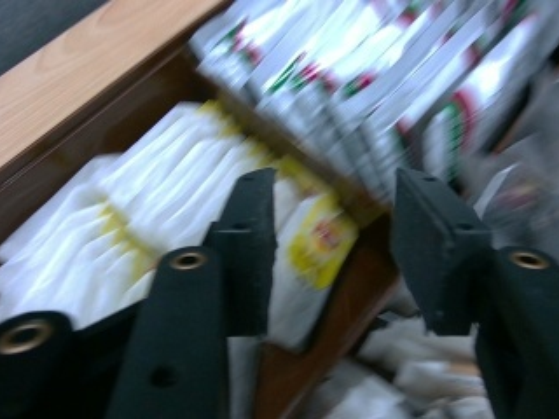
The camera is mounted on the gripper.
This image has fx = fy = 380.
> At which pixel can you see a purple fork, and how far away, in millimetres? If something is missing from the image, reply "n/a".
n/a
> is there a yellow label here
Yes
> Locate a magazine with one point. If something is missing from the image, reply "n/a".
n/a
> Please tell me the depth of the spot at pixel (62,264) as seen from the camera. Measure in millimetres. Roughly is fine.
147
